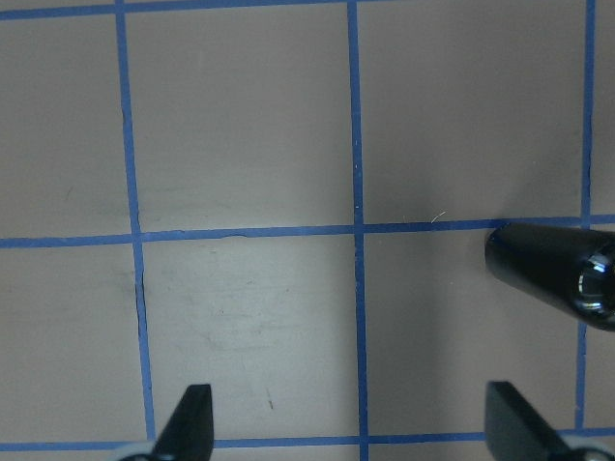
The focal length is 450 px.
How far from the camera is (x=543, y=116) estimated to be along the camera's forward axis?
462 mm

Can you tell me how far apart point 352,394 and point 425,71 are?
35.8 centimetres

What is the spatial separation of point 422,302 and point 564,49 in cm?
30.0

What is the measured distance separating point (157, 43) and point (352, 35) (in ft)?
0.666

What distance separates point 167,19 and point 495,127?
0.359 metres

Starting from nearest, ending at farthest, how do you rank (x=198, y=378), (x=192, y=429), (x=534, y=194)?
(x=192, y=429), (x=534, y=194), (x=198, y=378)

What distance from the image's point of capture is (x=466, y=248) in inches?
18.84

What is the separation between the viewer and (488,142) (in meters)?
0.467

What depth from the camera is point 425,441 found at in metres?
0.501

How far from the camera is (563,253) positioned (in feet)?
1.113

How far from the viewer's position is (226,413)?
50.5 centimetres

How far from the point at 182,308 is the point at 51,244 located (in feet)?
0.519

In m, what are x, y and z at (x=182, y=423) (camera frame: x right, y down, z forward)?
(-0.033, 0.052, 0.120)

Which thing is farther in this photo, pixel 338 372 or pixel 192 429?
pixel 338 372

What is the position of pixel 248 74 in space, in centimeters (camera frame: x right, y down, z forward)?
(-6.2, -16.3, 46.7)

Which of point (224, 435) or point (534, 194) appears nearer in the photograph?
point (534, 194)

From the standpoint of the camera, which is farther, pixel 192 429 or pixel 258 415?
pixel 258 415

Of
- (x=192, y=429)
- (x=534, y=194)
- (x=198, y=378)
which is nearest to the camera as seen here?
(x=192, y=429)

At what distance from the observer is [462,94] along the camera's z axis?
0.463 metres

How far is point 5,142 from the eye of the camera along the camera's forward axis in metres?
0.481

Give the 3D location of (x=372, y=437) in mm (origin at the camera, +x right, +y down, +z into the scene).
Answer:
(74, 233, 503)

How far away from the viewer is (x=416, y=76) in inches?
18.21

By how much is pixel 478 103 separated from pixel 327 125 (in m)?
0.158
